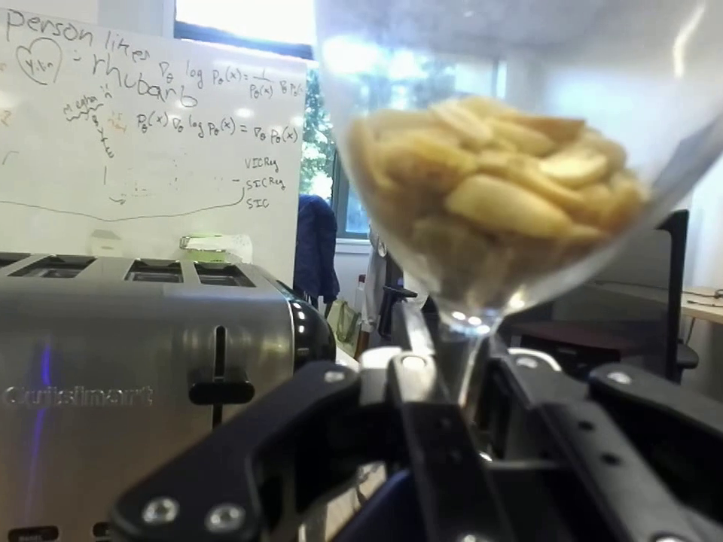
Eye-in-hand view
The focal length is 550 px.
Out of the toaster at (86, 407) and point (206, 171), which one is the farther away?
Answer:
point (206, 171)
Out of point (69, 485) and point (117, 154), which one is the farther away?
Answer:
point (117, 154)
Out of point (262, 184) and point (486, 502), which one is the farther away?
Answer:
point (262, 184)
Out of point (475, 376) and point (274, 140), which one is the farther away?
Answer:
point (274, 140)
